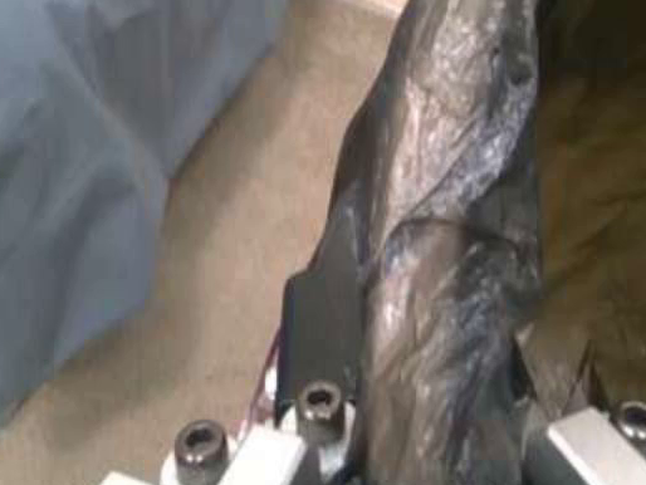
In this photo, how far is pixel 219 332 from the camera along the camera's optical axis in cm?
61.1

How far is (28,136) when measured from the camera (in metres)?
0.342

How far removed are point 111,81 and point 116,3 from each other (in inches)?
1.53

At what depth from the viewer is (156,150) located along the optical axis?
19.03 inches

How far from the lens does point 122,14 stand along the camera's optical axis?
1.350 feet

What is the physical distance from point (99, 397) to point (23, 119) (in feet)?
0.850

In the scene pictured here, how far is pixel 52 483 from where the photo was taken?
19.52 inches

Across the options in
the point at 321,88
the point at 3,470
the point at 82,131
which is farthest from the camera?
the point at 321,88

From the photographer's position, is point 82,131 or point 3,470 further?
point 3,470

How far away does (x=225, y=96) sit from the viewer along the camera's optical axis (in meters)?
0.618

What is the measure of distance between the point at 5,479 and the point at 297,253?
32.9 centimetres

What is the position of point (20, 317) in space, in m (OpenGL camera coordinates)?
(-0.186, -0.035, -0.380)

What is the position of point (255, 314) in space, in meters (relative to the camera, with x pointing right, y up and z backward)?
(-0.069, -0.056, -0.631)

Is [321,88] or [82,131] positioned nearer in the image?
[82,131]

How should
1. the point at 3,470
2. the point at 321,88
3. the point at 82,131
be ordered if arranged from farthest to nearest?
1. the point at 321,88
2. the point at 3,470
3. the point at 82,131

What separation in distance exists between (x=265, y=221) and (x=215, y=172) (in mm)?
81

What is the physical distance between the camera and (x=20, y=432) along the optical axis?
515mm

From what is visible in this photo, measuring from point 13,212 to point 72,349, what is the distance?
0.110 metres

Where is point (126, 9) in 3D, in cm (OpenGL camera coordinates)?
(-13.2, 11.7, -41.3)

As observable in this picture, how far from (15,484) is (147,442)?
0.103 m

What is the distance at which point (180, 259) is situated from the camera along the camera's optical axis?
653 millimetres

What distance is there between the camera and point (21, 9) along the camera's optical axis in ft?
1.166
